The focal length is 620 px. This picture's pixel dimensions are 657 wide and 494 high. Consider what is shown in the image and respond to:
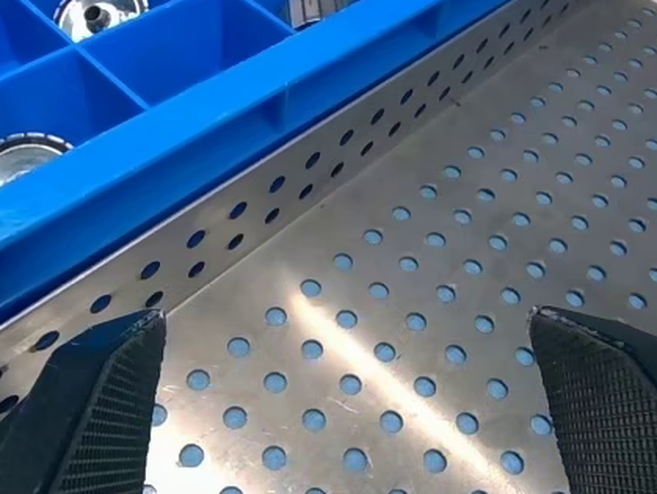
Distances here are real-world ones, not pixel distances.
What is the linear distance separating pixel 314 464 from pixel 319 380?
25mm

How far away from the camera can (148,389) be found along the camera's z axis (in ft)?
0.301

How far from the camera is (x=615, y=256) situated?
0.238m

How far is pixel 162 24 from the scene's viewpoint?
0.684ft

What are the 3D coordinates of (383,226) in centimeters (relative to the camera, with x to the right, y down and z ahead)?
(1.9, -0.7, 22.6)

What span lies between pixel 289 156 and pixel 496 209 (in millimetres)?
95

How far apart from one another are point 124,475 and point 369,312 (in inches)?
5.24

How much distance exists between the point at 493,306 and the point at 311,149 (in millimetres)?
82

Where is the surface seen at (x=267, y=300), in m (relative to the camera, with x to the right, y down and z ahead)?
(-0.020, 0.017, 0.200)

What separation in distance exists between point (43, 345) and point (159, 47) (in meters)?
0.115

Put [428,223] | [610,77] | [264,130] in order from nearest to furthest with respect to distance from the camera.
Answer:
[264,130] → [428,223] → [610,77]

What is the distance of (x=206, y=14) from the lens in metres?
0.221

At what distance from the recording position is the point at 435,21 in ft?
0.720

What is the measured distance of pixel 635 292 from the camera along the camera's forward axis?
0.754ft

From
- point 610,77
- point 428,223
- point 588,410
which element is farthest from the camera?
point 610,77

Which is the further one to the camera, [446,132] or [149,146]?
[446,132]

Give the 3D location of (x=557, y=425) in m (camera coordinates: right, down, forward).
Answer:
(0.035, 0.028, 0.098)

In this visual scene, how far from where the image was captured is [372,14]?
197 millimetres

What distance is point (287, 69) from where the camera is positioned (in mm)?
174

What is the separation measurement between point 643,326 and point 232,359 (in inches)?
5.60

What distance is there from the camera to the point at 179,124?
15.4 centimetres

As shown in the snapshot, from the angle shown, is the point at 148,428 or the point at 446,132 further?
the point at 446,132
